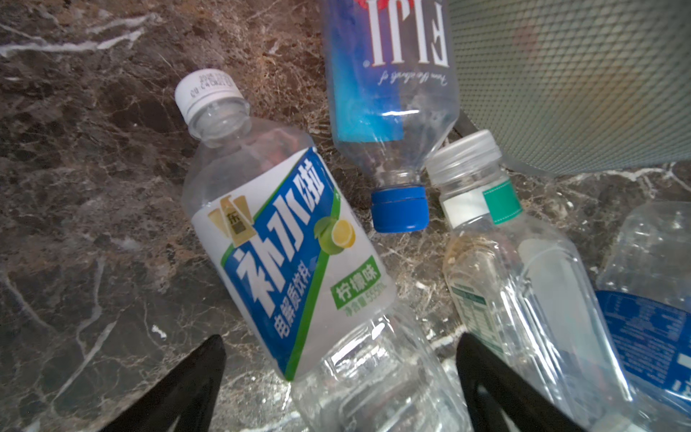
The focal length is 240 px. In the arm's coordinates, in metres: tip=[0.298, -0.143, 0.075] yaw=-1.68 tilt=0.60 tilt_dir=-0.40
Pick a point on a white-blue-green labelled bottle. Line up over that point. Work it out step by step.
White-blue-green labelled bottle: pixel (514, 272)
Going straight down, the gripper lands at: (336, 348)
Error right in the picture ≈ 0.094 m
Error up in the picture ≈ 0.023 m
Picture right, in the arm's axes = (cos(yaw), sin(yaw)) = (cos(-1.68), sin(-1.68)) = (-0.109, -0.994)
Picture up, in the arm's axes = (-sin(yaw), cos(yaw)) = (0.994, -0.109)
Move = error right * picture right + error up * picture up = 0.094 * (-0.109, -0.994) + 0.023 * (0.994, -0.109) = (0.013, -0.096) m
Goal = tip + move = (0.298, -0.143) + (0.013, -0.096) = (0.311, -0.239) m
Distance to move = sqrt(0.013^2 + (-0.096)^2) = 0.097 m
Lined up before moving (within 0.02 m)? 0.097 >= 0.02, so no
